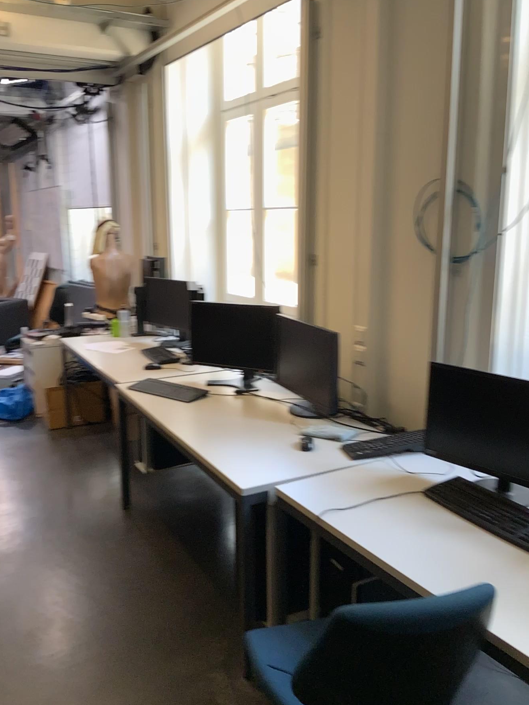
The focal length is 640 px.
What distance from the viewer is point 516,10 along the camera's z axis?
2342 millimetres

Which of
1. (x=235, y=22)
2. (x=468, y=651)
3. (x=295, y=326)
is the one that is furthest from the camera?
(x=235, y=22)

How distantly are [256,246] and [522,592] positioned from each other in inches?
97.8

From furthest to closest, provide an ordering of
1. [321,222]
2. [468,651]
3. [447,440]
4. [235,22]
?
1. [235,22]
2. [321,222]
3. [447,440]
4. [468,651]

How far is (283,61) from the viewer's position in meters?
4.29

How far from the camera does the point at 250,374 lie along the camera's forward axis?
3.43 m

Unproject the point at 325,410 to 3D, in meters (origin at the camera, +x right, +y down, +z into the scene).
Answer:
(0.27, 0.26, 2.86)

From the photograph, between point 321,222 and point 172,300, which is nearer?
point 321,222

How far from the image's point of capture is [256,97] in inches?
181

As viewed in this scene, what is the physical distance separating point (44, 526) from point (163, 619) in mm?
1113

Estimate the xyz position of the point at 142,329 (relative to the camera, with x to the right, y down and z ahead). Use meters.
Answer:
(-0.91, -0.17, 4.77)

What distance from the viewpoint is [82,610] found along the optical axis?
107 inches

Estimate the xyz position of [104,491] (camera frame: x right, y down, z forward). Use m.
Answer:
(-0.97, 0.84, 3.88)

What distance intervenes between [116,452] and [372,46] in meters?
3.08

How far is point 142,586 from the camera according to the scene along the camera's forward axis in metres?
2.88

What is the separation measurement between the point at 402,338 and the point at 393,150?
2.74ft

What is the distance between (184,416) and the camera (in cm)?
296

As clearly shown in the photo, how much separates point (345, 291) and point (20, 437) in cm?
297

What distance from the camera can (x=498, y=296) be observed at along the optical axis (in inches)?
103

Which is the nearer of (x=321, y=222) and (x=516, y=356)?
(x=516, y=356)

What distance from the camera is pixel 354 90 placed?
2962 mm

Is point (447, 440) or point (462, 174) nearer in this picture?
point (447, 440)

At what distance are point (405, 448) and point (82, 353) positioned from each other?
274cm
